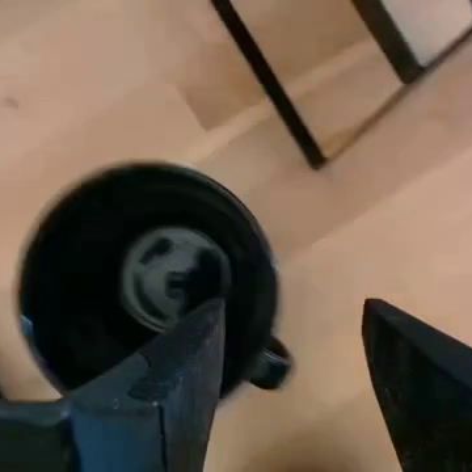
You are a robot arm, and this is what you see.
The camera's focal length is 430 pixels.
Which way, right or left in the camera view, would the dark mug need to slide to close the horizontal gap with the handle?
right
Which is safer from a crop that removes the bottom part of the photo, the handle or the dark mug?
the dark mug
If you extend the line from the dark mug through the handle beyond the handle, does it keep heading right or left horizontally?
right
